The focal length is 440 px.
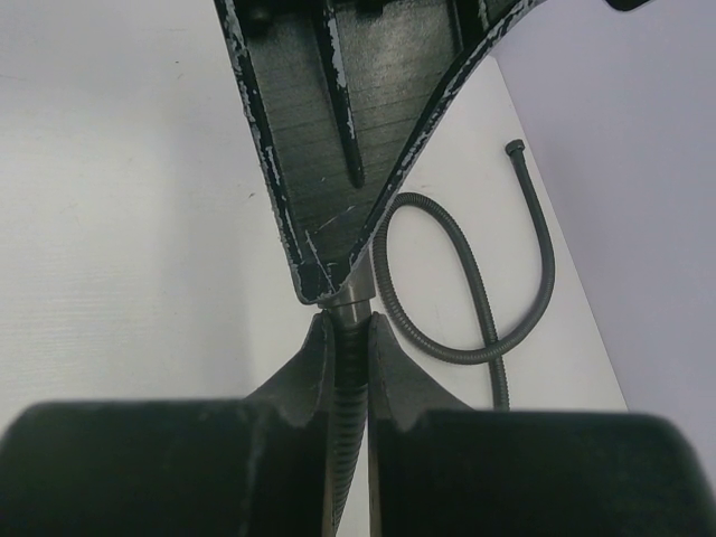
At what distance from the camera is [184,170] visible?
0.36 metres

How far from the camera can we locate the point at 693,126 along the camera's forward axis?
469mm

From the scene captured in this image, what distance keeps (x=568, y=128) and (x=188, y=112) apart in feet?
1.62

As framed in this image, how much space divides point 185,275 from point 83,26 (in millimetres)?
242

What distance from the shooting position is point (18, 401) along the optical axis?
10.12 inches

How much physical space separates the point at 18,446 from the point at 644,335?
611mm

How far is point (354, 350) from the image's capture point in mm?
131

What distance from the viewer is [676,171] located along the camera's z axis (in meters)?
0.48

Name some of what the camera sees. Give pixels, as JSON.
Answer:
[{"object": "hose", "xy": [348, 386]}]

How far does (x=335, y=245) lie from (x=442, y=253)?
36.5cm

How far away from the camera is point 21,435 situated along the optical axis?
3.3cm

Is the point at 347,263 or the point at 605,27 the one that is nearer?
the point at 347,263

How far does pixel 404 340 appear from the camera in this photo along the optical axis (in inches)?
15.93

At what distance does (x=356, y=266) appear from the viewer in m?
0.12

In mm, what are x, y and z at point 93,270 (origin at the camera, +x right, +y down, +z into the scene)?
(-186, -3, 303)

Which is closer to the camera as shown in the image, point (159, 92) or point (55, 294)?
point (55, 294)

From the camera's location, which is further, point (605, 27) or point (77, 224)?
point (605, 27)

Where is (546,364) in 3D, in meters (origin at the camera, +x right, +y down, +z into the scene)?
(0.210, 0.101, 0.488)
